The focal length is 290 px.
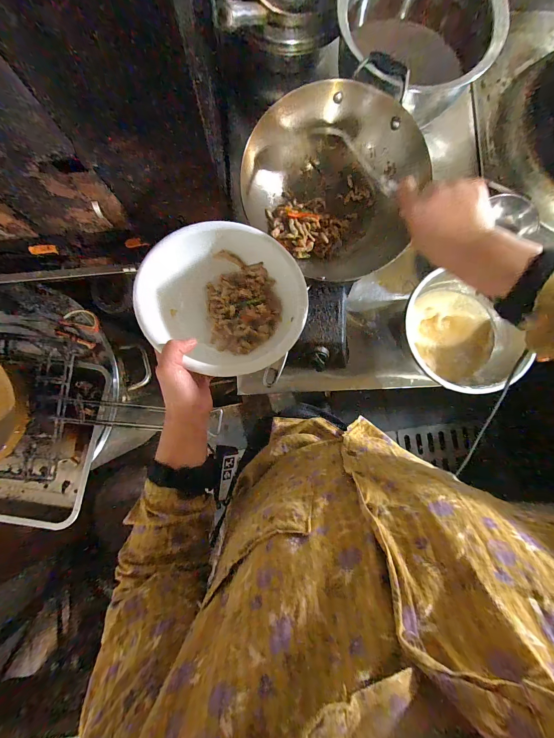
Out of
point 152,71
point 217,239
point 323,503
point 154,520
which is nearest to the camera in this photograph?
point 323,503

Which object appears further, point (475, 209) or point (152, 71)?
point (152, 71)

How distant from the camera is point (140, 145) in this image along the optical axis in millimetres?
526

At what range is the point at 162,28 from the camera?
18.29 inches

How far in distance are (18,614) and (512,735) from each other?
1.463m

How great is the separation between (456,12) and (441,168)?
10.23 inches

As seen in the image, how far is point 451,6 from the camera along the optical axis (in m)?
0.558

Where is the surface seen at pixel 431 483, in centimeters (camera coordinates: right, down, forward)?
(12.2, 9.1, 22.7)

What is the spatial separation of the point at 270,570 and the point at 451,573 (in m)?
0.112

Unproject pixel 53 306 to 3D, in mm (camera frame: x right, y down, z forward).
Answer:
(-516, -144, 661)

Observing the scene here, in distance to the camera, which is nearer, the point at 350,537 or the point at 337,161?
the point at 350,537

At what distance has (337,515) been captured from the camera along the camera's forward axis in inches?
8.78

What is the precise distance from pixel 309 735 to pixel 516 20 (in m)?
1.403

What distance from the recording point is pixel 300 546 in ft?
0.667

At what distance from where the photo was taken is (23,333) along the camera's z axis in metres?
0.641

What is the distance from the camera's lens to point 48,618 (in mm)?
1075

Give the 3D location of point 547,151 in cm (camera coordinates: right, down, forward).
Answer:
(63.6, -51.1, 67.3)

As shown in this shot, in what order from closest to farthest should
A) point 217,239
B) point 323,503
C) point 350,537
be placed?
1. point 350,537
2. point 323,503
3. point 217,239

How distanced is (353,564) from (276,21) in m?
0.926

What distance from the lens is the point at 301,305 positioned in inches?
15.28

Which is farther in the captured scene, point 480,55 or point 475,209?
point 480,55

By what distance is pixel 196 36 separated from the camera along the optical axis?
0.496 metres

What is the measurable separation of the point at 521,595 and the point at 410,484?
86 mm
